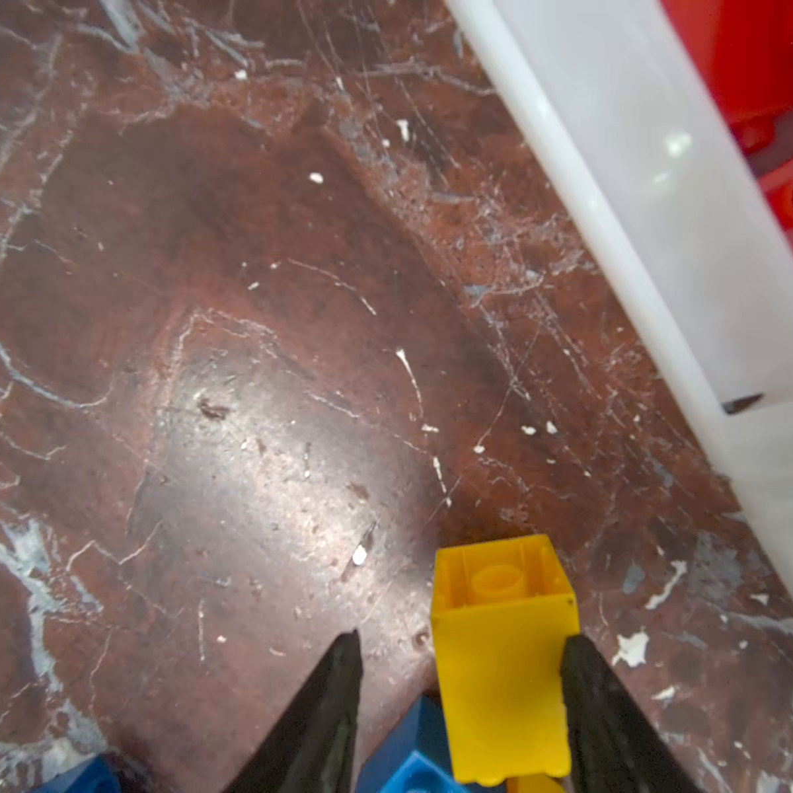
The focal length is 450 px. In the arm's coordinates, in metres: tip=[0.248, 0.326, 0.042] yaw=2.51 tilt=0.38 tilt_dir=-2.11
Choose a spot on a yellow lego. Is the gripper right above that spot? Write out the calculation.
Yellow lego: pixel (499, 673)
Where the gripper would land: (460, 646)
Gap right in the picture ≈ 0.008 m
Gap up in the picture ≈ -0.006 m
Picture right, in the arm's axes = (cos(yaw), sin(yaw)) = (cos(2.51), sin(2.51)) = (-0.807, 0.590)
Picture up, in the arm's axes = (-sin(yaw), cos(yaw)) = (-0.590, -0.807)
Move = gap right × picture right + gap up × picture up = 0.008 × (-0.807, 0.590) + (-0.006) × (-0.590, -0.807) = (-0.003, 0.010) m
Target = tip + move = (0.248, 0.326) + (-0.003, 0.010) = (0.245, 0.336) m
Distance to move = √((-0.003)² + 0.010²) = 0.010 m
Lined up (within 0.02 m)? 0.010 < 0.02, so yes
